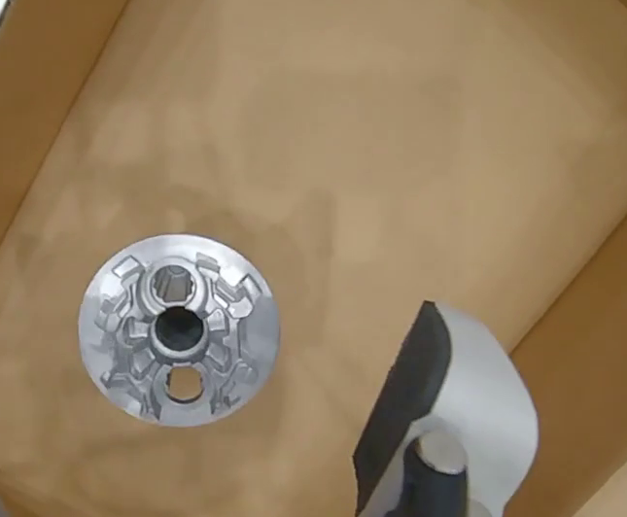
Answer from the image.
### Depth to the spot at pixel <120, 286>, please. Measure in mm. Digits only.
103

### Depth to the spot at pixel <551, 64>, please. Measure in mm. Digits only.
193

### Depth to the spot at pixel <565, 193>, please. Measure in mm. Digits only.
207

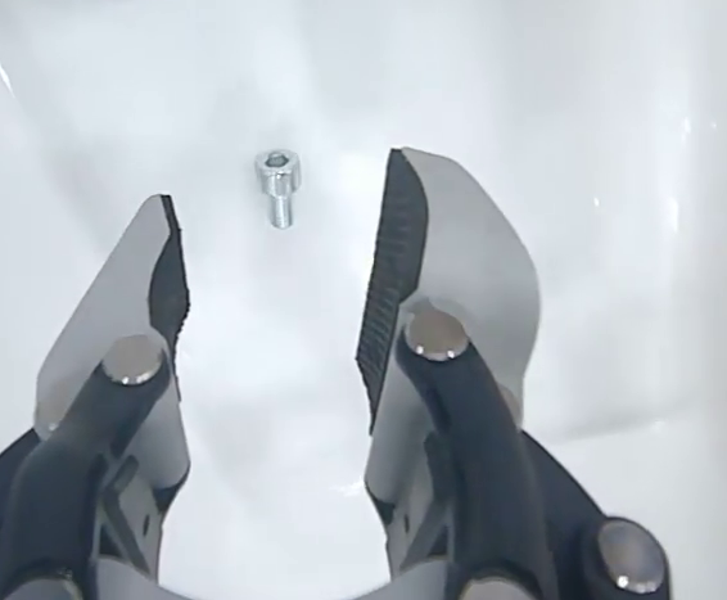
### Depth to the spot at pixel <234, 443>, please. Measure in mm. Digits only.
246

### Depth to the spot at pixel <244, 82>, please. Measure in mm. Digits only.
162

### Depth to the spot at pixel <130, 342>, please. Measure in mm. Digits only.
91

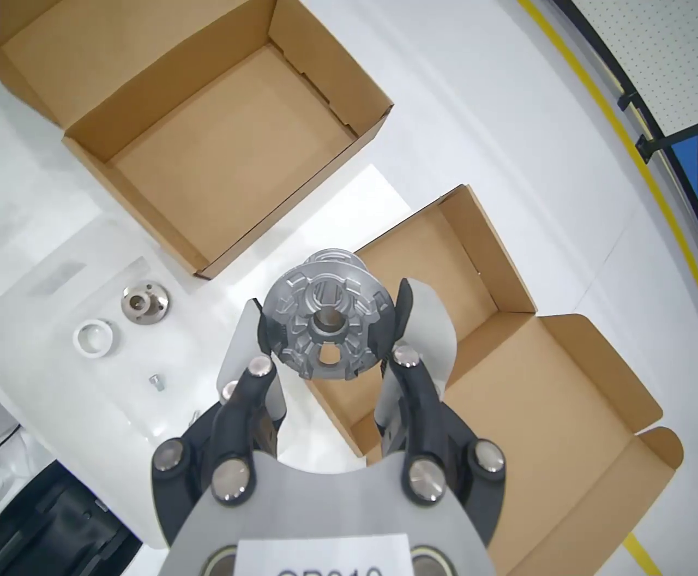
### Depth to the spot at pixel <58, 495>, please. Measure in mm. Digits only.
297

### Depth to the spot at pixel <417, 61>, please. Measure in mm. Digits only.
1086

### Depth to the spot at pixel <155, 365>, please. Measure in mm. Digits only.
333

